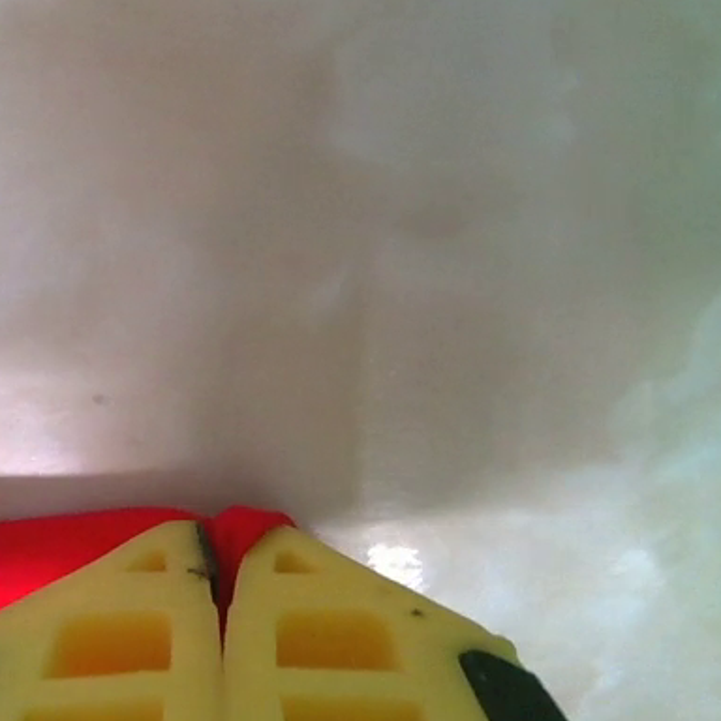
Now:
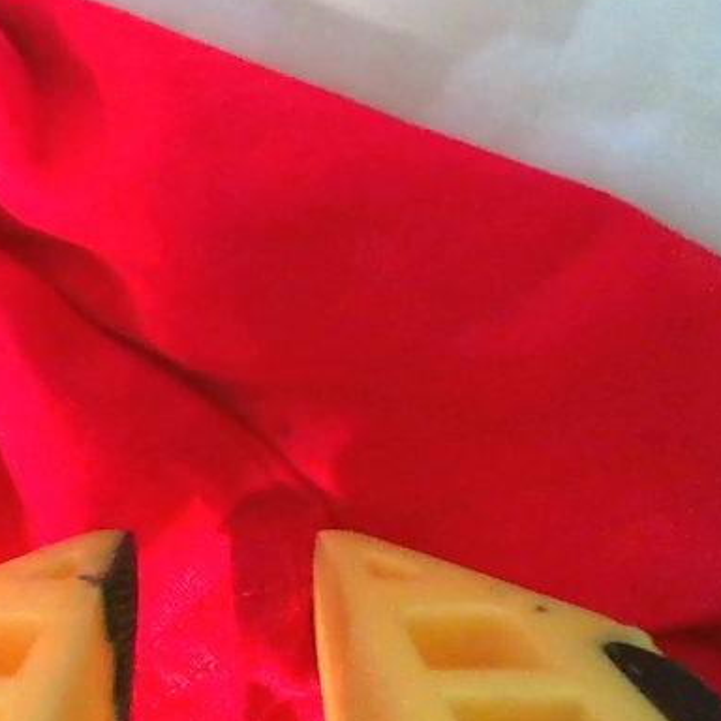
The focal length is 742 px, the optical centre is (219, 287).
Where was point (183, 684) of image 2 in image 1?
out of view
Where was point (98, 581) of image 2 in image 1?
on the gripper
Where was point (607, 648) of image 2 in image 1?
on the gripper
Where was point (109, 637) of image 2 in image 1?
on the gripper
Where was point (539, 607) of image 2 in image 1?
on the gripper
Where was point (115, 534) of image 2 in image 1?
on the gripper
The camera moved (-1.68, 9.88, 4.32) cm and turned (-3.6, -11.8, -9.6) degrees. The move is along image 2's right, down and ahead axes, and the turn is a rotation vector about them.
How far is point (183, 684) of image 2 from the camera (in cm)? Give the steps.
Same point in image 1: out of view, so can't triangulate
Depth ~ 10.9 cm
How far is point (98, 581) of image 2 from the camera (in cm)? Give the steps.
Same point in image 1: it moves with the camera, so can't triangulate
Depth ~ 7.7 cm
